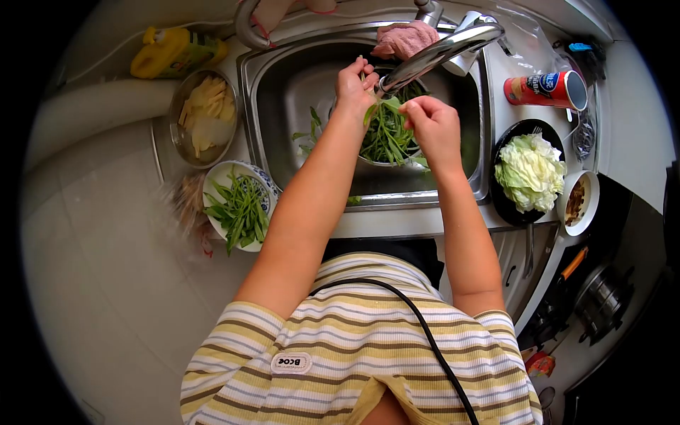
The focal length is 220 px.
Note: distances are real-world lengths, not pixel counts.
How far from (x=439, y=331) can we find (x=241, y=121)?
549 millimetres

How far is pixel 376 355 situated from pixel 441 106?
0.297 m

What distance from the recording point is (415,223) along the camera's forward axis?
499 mm

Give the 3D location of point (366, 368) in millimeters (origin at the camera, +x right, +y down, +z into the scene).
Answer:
(15, 139, 163)

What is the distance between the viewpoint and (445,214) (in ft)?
0.974

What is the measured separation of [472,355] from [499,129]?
45.7cm

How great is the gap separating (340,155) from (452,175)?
154 millimetres

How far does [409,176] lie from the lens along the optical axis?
1.819ft

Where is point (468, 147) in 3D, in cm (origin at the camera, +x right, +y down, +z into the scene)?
(31.9, -18.8, 50.3)

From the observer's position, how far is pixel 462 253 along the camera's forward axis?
28.0cm

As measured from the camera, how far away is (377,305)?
0.238 meters

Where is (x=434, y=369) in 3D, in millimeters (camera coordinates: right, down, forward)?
(78, 141, 153)

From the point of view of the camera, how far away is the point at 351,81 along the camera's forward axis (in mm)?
293

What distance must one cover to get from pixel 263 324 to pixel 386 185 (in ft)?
1.481

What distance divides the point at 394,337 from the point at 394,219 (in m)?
0.339

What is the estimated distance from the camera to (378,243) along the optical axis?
54.9cm

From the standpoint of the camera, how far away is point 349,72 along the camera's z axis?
0.951 ft

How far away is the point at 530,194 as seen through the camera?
340 mm
